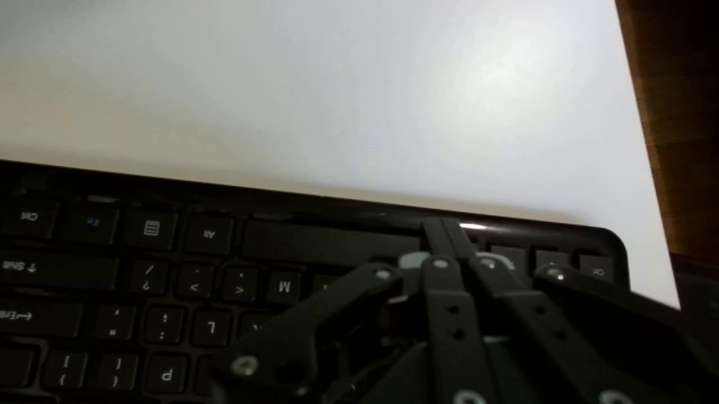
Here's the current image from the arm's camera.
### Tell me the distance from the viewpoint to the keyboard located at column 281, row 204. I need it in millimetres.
Close to 191 millimetres.

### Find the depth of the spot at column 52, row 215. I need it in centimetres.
Estimated at 17.2 centimetres.

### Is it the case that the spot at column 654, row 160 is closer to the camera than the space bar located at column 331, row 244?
no

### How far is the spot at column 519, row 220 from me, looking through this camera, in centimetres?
21.0 centimetres, roughly.

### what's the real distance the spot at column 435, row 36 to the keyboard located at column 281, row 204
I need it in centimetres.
Approximately 13.0 centimetres.

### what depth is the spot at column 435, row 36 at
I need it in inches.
The depth is 9.2 inches.

